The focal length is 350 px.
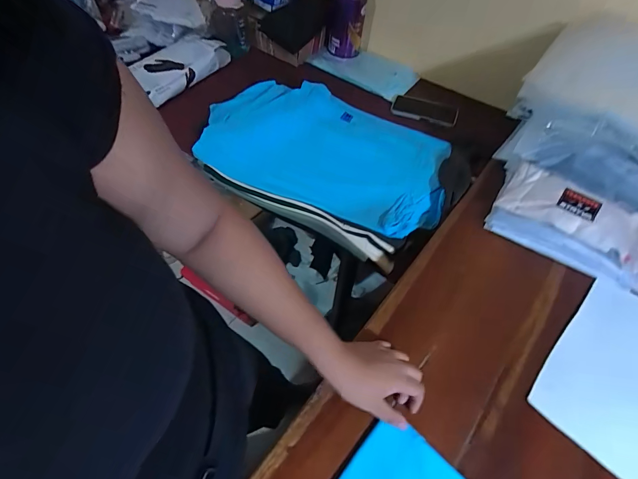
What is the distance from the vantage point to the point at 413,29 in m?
1.04

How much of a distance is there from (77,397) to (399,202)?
62.1 cm

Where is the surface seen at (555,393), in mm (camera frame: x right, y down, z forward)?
(328, 213, 490)

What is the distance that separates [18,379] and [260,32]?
107.8cm

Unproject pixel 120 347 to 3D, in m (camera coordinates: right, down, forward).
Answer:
(-0.123, 0.067, 0.218)

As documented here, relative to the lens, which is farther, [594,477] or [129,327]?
[594,477]

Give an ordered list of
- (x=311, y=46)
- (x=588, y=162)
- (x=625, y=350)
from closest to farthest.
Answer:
(x=625, y=350)
(x=588, y=162)
(x=311, y=46)

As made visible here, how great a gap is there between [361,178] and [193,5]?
78.9 centimetres

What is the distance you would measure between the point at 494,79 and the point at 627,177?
0.73 m

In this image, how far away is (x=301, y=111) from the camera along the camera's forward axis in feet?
2.93

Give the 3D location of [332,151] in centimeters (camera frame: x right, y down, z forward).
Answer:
(3.2, -21.2, 85.0)

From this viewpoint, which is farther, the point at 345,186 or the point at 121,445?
the point at 345,186

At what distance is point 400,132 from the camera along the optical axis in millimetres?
898

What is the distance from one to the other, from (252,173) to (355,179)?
23.0 centimetres

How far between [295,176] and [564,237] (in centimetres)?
53.0

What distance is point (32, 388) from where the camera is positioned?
0.20 m

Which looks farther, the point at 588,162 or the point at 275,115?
the point at 275,115

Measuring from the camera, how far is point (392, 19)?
102.5 cm

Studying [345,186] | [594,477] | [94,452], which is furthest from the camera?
[345,186]

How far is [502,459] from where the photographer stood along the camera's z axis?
1.491 feet

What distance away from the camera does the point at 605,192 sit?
0.57 meters

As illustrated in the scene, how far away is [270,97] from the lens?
904 millimetres

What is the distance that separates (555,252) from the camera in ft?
1.99
